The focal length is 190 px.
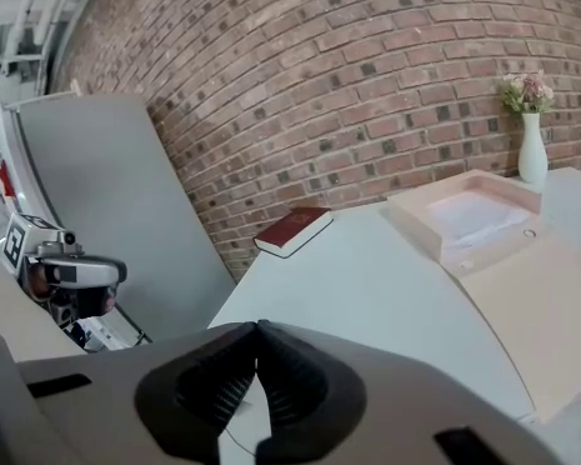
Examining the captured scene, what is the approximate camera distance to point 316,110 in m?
0.558

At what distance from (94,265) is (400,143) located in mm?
772

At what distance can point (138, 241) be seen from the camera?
53.8cm

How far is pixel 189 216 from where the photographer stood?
77.6 centimetres

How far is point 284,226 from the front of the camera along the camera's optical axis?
621mm

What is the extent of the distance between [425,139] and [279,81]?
19.82 inches

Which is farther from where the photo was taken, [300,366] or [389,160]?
[389,160]

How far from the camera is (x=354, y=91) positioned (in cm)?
50.4

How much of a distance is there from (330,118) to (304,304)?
0.554 metres

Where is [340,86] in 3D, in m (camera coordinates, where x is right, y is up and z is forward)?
(0.170, 0.446, 0.505)

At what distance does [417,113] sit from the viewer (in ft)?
1.601

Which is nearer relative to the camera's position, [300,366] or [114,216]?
[300,366]

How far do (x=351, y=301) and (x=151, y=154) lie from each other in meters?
0.869

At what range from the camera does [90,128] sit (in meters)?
0.382

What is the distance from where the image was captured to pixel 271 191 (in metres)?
0.745

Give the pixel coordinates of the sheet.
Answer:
(474,210)

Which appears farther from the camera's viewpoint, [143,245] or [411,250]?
[143,245]

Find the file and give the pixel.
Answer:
(515, 270)

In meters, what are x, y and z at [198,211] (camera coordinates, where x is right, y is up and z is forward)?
(-0.475, 0.108, 0.898)
